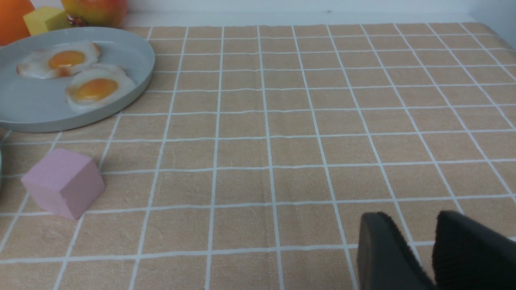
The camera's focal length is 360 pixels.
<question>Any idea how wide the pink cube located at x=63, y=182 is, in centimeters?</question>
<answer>Probably around 5.3 cm.</answer>
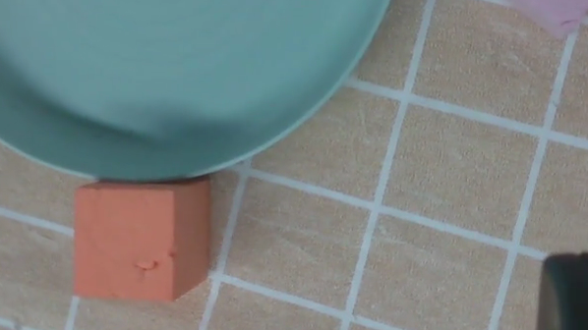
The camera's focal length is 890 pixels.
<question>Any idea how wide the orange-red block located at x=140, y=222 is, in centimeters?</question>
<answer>Probably around 4.6 cm.</answer>
